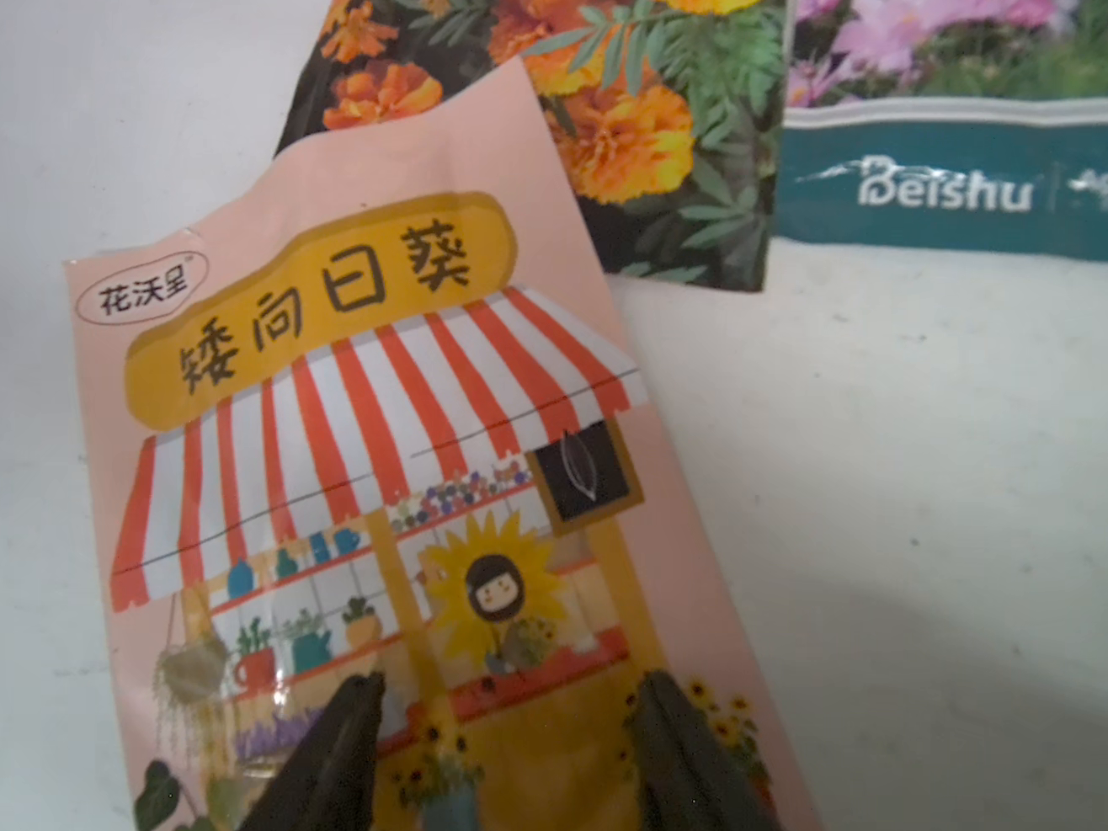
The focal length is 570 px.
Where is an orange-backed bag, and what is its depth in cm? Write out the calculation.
Location: (390, 483)
Endpoints: (115, 687), (678, 466)
Size in pixels = √((678 − 115)² + (687 − 466)²) = 605 px
Actual size ≈ 11.8 cm
Depth = focal length × actual size / size in pixels = 570 × 11.8 / 605 = 11.1 cm
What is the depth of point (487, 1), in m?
0.129
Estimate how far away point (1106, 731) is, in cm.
8.5
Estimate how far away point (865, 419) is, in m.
0.099
